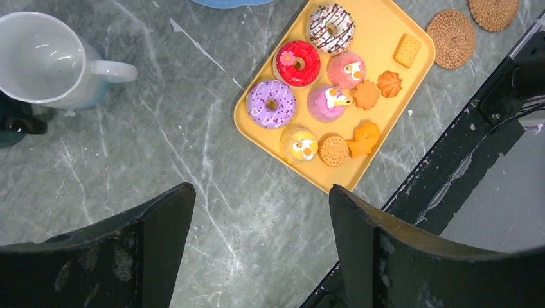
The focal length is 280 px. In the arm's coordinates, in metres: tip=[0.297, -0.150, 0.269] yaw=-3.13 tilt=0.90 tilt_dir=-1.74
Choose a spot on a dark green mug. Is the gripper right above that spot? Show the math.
Dark green mug: at (19, 124)
Going straight down, the gripper lands at: (229, 165)
Offset right in the picture ~ -0.221 m
Offset up in the picture ~ 0.046 m
Picture right, in the arm's axes = (cos(yaw), sin(yaw)) = (cos(-3.13), sin(-3.13)) = (-1.000, -0.012)
Picture up, in the arm's axes = (-sin(yaw), cos(yaw)) = (0.012, -1.000)
Move = offset right * picture right + offset up * picture up = -0.221 * (-1.000, -0.012) + 0.046 * (0.012, -1.000) = (0.222, -0.043) m
New position = tip + move = (0.297, -0.150) + (0.222, -0.043) = (0.519, -0.193) m
Length of the move = sqrt(0.222**2 + (-0.043)**2) = 0.226 m
Lined up (within 0.02 m)? 0.226 >= 0.02, so no
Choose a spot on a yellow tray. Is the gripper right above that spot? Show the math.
Yellow tray: at (383, 22)
Going straight down, the gripper lands at: (229, 165)
Offset right in the picture ~ 0.240 m
Offset up in the picture ~ 0.230 m
Picture right, in the arm's axes = (cos(yaw), sin(yaw)) = (cos(-3.13), sin(-3.13)) = (-1.000, -0.012)
Picture up, in the arm's axes = (-sin(yaw), cos(yaw)) = (0.012, -1.000)
Move = offset right * picture right + offset up * picture up = 0.240 * (-1.000, -0.012) + 0.230 * (0.012, -1.000) = (-0.237, -0.233) m
New position = tip + move = (0.297, -0.150) + (-0.237, -0.233) = (0.060, -0.383) m
Length of the move = sqrt((-0.237)**2 + (-0.233)**2) = 0.332 m
Lined up (within 0.02 m)? 0.332 >= 0.02, so no
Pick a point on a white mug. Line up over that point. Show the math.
White mug: at (57, 75)
Going straight down, the gripper lands at: (229, 165)
Offset right in the picture ~ -0.215 m
Offset up in the picture ~ 0.112 m
Picture right, in the arm's axes = (cos(yaw), sin(yaw)) = (cos(-3.13), sin(-3.13)) = (-1.000, -0.012)
Picture up, in the arm's axes = (-sin(yaw), cos(yaw)) = (0.012, -1.000)
Move = offset right * picture right + offset up * picture up = -0.215 * (-1.000, -0.012) + 0.112 * (0.012, -1.000) = (0.216, -0.109) m
New position = tip + move = (0.297, -0.150) + (0.216, -0.109) = (0.513, -0.259) m
Length of the move = sqrt(0.216**2 + (-0.109)**2) = 0.242 m
Already lined up (within 0.02 m)? 0.242 >= 0.02, so no
